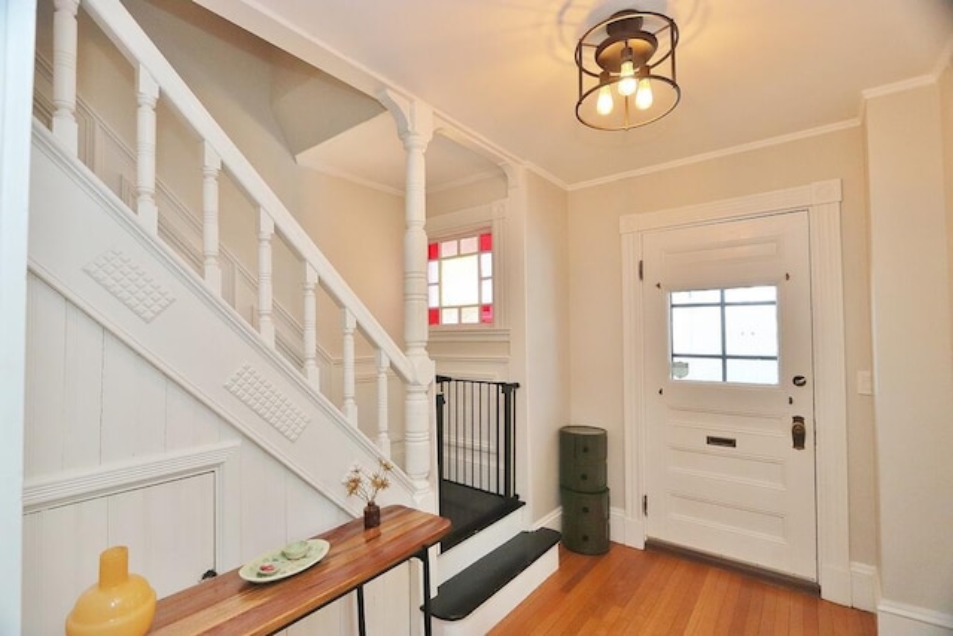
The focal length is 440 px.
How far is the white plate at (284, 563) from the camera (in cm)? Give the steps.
Endpoints: (242, 579), (329, 543)
Actual span: about 30.2 cm
Apparent span = sqrt((329 - 242)^2 + (579 - 543)^2) = 94 px
Depth = focal length * actual span / apparent span = 440 * 30.2 / 94 = 141.4 cm
